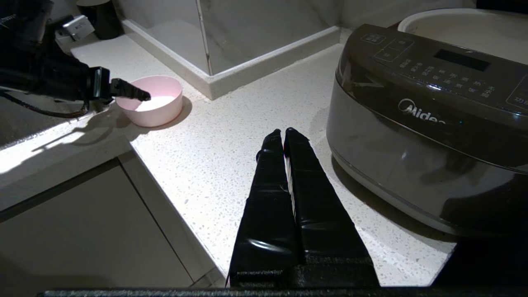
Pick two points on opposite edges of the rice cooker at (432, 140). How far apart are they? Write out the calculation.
Physical size ≈ 17.3 cm
Endpoints: (412, 216), (457, 46)
Apparent size = √((457 − 412)² + (216 − 46)²) = 176 px
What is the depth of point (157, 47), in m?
0.629
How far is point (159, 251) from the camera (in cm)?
72.3
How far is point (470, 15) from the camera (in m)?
0.391
